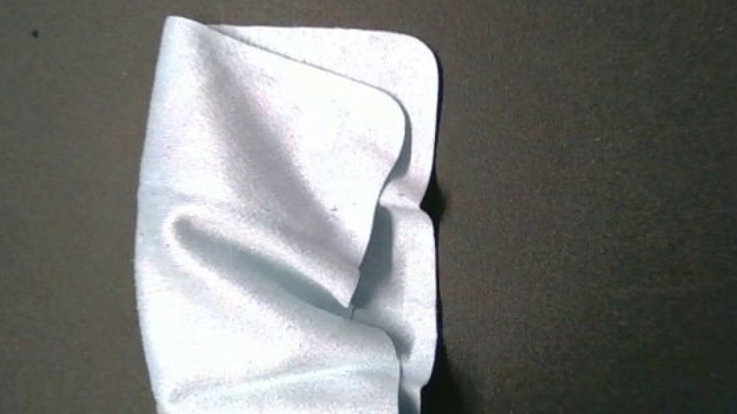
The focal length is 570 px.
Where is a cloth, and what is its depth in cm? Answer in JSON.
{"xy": [288, 253], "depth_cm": 11.9}
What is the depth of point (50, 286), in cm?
15.2
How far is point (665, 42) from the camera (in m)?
0.111
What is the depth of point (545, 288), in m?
0.117
